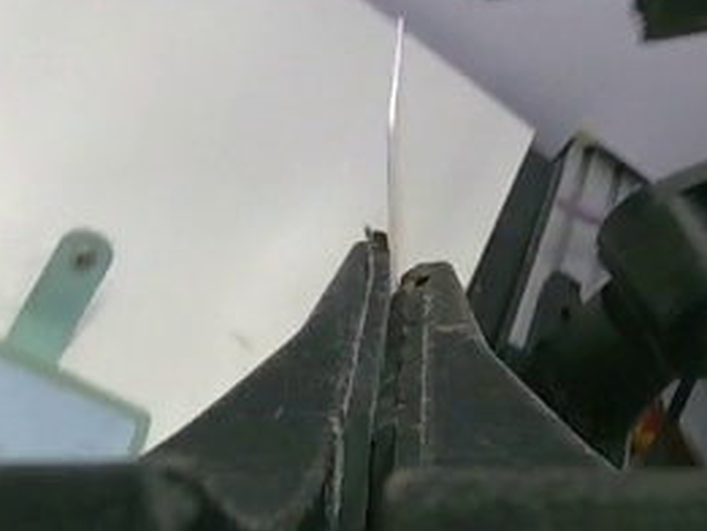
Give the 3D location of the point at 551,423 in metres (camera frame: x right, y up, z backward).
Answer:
(0.016, -0.013, -0.088)

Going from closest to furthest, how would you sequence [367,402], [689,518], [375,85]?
[689,518], [367,402], [375,85]

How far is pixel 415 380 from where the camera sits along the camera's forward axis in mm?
98

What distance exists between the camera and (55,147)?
51.0 centimetres

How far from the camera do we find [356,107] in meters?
0.688

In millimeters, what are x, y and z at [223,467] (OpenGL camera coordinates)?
(-9, -14, -79)

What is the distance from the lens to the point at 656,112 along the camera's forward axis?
2.645 ft

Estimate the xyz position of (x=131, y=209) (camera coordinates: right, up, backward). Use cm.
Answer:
(-10.3, 2.7, -50.8)

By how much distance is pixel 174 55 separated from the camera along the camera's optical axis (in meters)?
0.615

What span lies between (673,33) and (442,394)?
15.4cm

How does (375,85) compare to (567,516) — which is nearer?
(567,516)

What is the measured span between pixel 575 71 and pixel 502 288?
25.3cm

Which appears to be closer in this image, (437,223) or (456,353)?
(456,353)

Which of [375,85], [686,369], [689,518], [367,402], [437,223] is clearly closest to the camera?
[689,518]

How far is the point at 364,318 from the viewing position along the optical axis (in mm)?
117

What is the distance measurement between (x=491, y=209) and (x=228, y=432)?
2.033 ft

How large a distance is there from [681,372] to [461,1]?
39.9cm

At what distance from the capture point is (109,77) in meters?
0.567

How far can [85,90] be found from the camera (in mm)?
551

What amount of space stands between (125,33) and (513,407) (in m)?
0.552

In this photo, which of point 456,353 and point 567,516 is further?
point 456,353

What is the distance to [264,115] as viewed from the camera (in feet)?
2.049

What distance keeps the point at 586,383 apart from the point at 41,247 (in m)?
0.275
